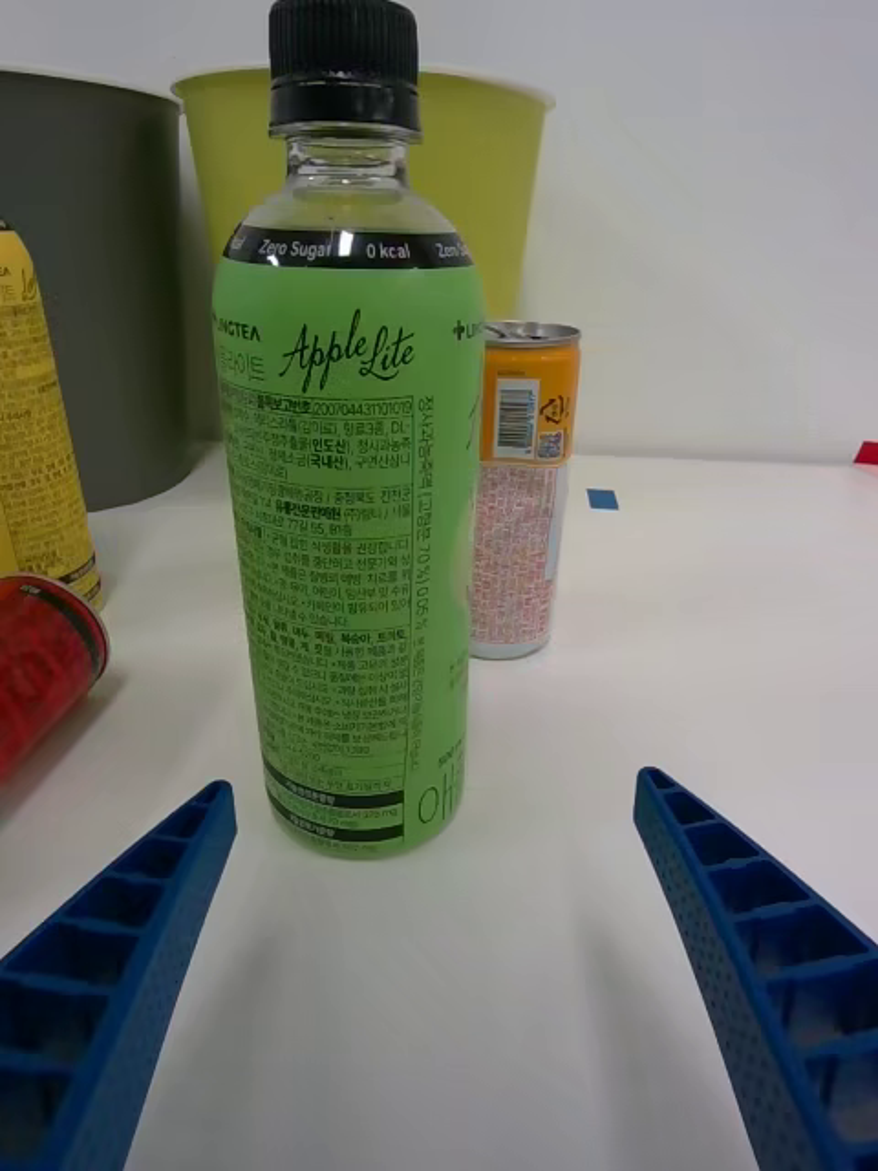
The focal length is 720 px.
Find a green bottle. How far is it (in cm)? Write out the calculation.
Pixel: (350, 460)
Endpoints: (224, 428), (478, 428)
Apparent span = 478 − 224 = 254 px
Physical span ≈ 5.8 cm
Depth = focal length × physical span / apparent span = 720 × 5.8 / 254 = 16.4 cm
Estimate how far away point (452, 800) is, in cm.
22.1
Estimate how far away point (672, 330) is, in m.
0.54
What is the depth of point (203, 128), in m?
0.35
